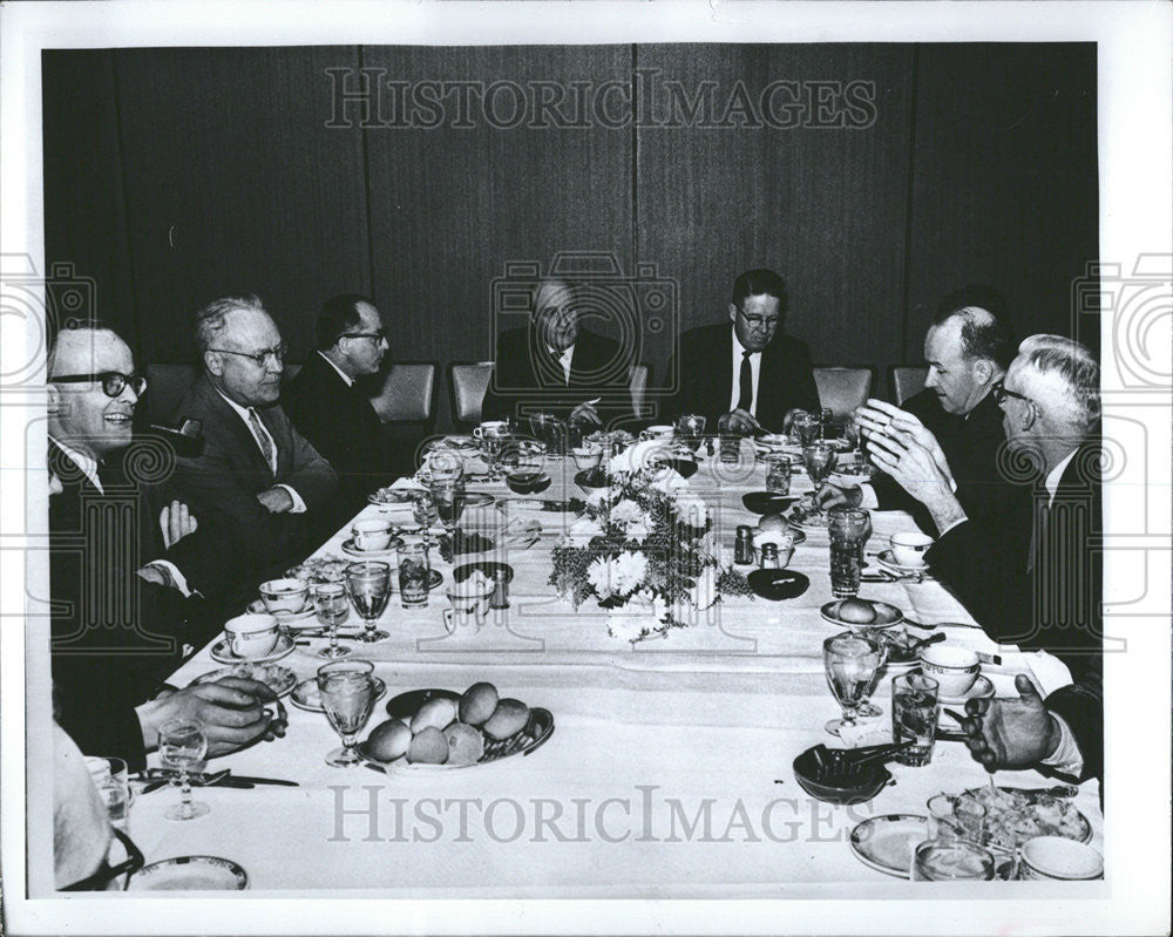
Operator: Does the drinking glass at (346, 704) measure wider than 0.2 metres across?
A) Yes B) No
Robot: B
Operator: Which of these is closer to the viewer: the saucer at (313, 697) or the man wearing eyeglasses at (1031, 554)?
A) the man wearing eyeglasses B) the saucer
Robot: B
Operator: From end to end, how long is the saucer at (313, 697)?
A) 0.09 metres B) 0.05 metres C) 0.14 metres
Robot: C
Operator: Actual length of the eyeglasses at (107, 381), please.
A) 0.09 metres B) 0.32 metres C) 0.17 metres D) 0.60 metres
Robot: C
